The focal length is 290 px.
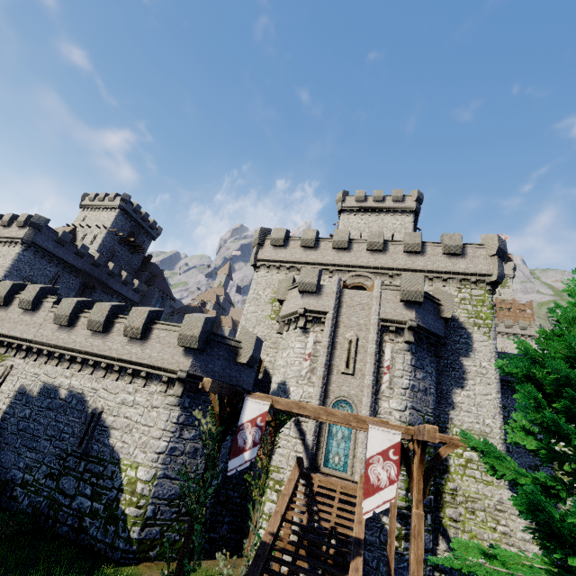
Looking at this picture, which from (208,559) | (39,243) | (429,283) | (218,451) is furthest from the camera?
(39,243)

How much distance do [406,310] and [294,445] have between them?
1090cm

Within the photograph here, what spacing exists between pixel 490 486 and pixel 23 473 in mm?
26405

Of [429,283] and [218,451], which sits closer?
[218,451]

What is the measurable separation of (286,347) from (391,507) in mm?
11059

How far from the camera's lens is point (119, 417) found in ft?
52.7

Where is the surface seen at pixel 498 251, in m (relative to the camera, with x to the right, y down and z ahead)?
(16.18, -2.81, 22.17)

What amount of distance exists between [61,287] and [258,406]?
44.1 m

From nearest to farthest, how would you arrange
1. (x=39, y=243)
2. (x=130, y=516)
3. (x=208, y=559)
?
1. (x=130, y=516)
2. (x=208, y=559)
3. (x=39, y=243)

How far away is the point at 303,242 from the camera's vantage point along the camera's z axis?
87.9ft

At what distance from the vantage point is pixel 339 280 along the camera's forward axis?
68.0 feet

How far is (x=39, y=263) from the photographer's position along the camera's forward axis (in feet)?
122

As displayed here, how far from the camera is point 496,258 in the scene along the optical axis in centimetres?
2214

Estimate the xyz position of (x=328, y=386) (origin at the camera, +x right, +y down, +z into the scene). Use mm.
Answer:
(2568, 6181, 18062)

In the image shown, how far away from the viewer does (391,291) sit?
19469 millimetres

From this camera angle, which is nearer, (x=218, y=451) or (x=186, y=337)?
(x=218, y=451)

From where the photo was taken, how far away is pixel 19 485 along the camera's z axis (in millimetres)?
15617

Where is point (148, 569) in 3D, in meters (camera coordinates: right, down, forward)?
(-6.25, 12.63, 12.94)

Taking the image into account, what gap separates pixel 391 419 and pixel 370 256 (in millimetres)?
13329

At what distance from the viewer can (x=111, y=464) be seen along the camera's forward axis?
14984 mm

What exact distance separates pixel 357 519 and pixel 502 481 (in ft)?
38.5

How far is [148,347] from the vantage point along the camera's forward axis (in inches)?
672

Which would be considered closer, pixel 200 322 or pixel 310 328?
pixel 200 322
